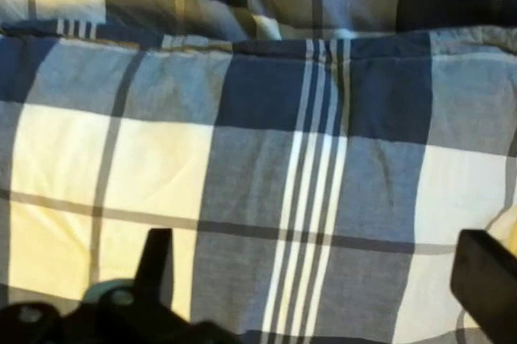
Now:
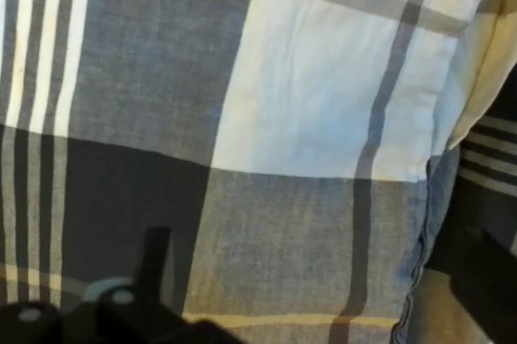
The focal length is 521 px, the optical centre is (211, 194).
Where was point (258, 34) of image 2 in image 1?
[414, 277]
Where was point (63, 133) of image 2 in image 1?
[310, 335]
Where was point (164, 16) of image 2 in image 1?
[365, 273]
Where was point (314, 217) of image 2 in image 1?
out of view
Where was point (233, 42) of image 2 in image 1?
[402, 283]
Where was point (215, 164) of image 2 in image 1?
[393, 342]
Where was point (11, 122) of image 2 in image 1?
[280, 332]
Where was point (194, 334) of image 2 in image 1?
on the gripper
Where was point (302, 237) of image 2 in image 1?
out of view
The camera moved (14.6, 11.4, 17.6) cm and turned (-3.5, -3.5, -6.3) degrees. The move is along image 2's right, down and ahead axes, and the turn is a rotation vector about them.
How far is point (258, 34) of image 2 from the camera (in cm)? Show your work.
Match in image 1: (414, 277)
Lens distortion: small
Corrected for the turn = (414, 277) rotated by (3.5, 3.5, 6.3) degrees = (441, 270)
Parallax in y = 270 - 34 = 236 px
Pixels from centre = 270 - 194 = 76 px
Depth = (focal length · move down - pixels from centre · move ahead) / parallax = (521 · 11.4 - 76 · 17.6) / 236 = (5939.4 - 1337.6) / 236 = 4601.8 / 236 = 19.5 cm
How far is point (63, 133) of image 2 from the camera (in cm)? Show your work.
Match in image 1: (310, 335)
Lens distortion: small
Corrected for the turn = (310, 335) rotated by (3.5, 3.5, 6.3) degrees = (327, 315)
Parallax in x = 327 - 63 = 264 px
Pixels from centre = 327 - 211 = 116 px
Depth = (focal length · move right - pixels from centre · move ahead) / parallax = (521 · 14.6 - 116 · 17.6) / 264 = (7606.6 - 2041.6) / 264 = 5565 / 264 = 21.1 cm
